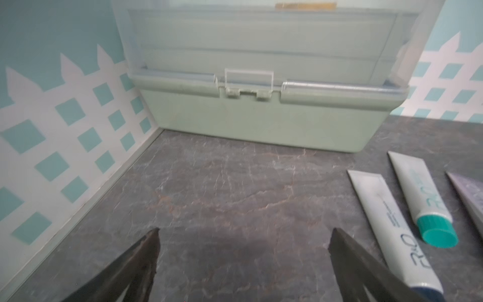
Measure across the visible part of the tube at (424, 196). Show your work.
True span ≈ 3.9 cm
Opposite edges: (408, 205), (437, 190)
Apparent span = sqrt((437 - 408)^2 + (205 - 190)^2) = 33 px
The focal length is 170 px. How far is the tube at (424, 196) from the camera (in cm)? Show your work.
Distance from the camera = focal length * true span / apparent span = 170 * 3.9 / 33 = 20.1 cm
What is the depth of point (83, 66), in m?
0.246
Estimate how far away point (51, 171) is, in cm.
22.7
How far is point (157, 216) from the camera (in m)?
0.217
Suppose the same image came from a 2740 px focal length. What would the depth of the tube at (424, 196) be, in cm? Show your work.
Distance from the camera = focal length * true span / apparent span = 2740 * 3.9 / 33 = 323.8 cm
